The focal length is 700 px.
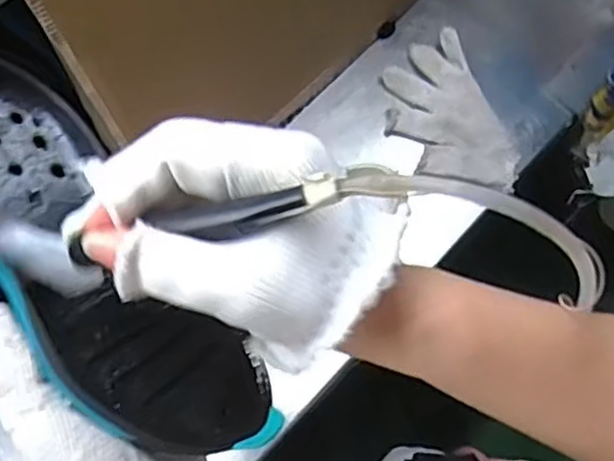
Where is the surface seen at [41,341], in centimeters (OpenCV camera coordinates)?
(-11.1, 4.7, 29.8)

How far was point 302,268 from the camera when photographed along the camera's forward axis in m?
0.25

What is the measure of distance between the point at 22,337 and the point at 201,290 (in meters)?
0.10

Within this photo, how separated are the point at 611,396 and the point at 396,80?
0.52 metres

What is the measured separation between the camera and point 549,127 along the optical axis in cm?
74.0

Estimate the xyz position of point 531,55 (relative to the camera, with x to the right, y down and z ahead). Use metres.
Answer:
(0.254, -0.197, 0.788)

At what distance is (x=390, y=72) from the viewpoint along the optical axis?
29.72 inches

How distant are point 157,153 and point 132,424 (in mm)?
128

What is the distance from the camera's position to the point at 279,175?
0.824ft

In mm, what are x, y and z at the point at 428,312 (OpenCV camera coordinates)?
(47, 32, 267)

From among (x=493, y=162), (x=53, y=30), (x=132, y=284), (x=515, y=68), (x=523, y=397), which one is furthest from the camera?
(x=515, y=68)

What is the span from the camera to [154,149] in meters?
0.26

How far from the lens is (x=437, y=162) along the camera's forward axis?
689 millimetres

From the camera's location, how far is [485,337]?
0.885 ft

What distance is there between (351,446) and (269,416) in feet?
1.70

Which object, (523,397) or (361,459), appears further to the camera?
(361,459)

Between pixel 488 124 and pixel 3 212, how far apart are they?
0.52 metres

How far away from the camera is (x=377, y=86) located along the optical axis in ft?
2.46

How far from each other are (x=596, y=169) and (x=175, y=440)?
638 millimetres

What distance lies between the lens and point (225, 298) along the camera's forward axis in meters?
0.25

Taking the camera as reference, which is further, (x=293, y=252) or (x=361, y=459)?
(x=361, y=459)

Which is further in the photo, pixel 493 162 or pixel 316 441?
pixel 316 441

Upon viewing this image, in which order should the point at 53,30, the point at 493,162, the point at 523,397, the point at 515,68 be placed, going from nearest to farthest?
1. the point at 523,397
2. the point at 53,30
3. the point at 493,162
4. the point at 515,68
